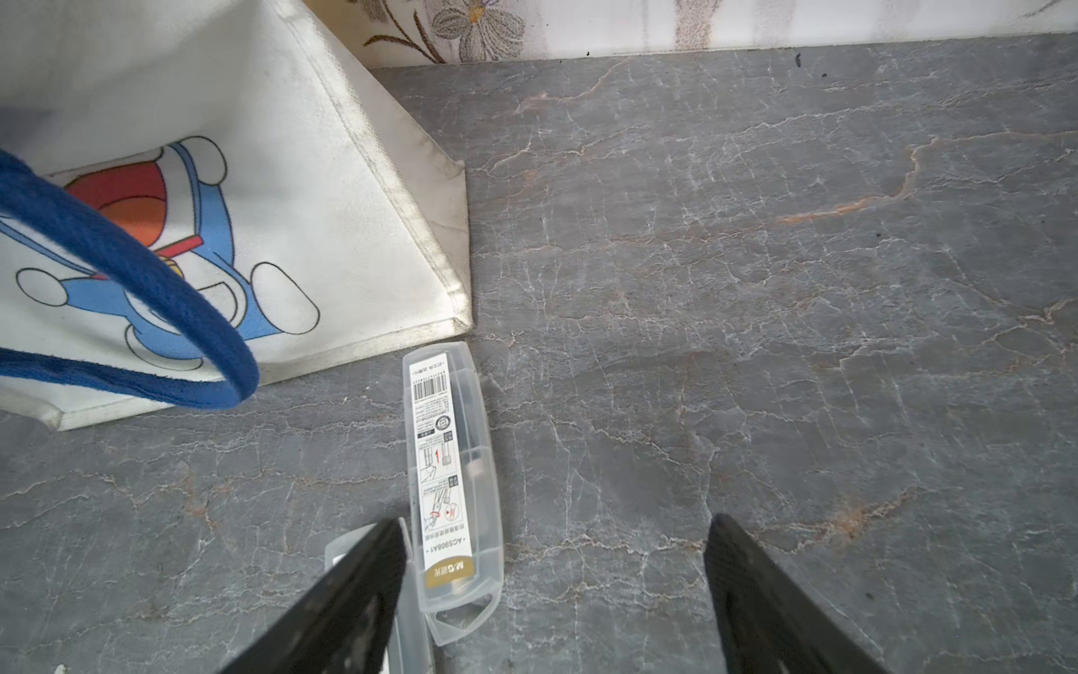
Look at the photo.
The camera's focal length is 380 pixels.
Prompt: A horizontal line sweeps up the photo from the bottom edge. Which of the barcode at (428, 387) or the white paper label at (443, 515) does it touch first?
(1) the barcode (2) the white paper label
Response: 2

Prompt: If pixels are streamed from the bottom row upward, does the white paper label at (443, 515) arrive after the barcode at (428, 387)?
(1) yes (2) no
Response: 2

